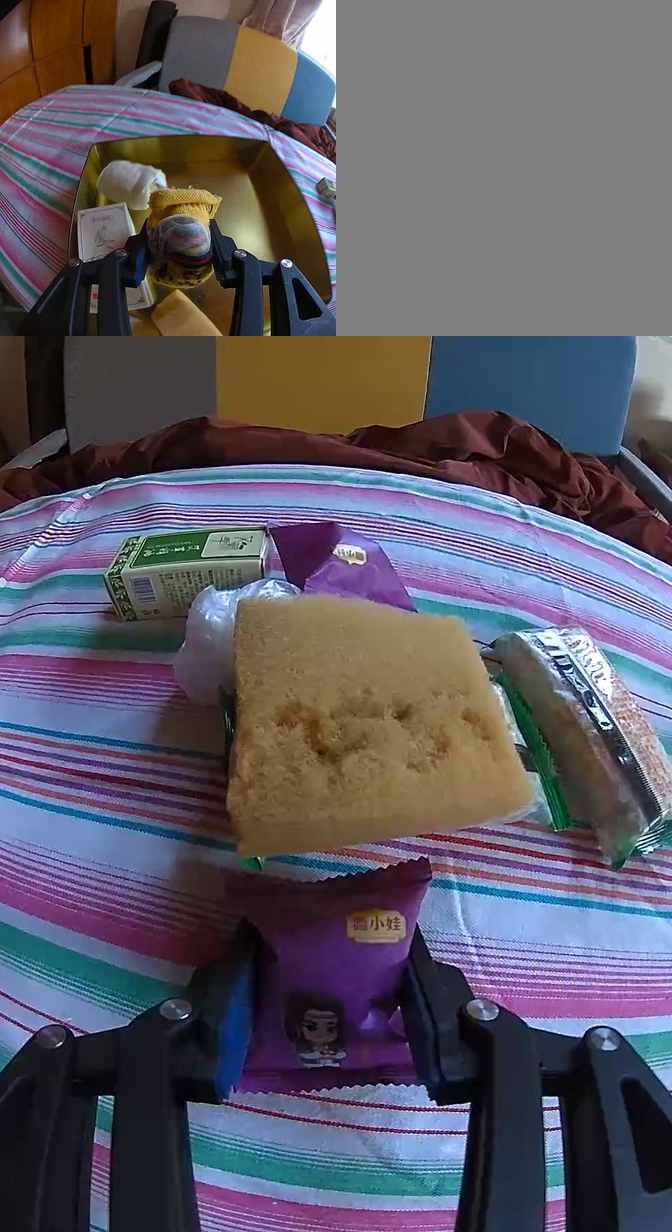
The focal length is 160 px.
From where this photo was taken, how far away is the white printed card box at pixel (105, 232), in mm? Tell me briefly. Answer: It's 119 millimetres away.
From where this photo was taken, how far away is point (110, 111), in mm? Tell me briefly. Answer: It's 345 millimetres away.
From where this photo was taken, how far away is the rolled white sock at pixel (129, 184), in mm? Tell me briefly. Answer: It's 167 millimetres away.
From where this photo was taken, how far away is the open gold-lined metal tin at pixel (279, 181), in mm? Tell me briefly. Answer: It's 200 millimetres away.
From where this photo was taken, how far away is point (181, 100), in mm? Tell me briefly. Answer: It's 392 millimetres away.
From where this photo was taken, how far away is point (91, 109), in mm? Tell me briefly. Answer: It's 354 millimetres away.
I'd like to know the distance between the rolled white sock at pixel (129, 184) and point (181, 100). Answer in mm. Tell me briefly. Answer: That's roughly 307 millimetres.
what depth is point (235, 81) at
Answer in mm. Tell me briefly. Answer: Looks like 725 millimetres.
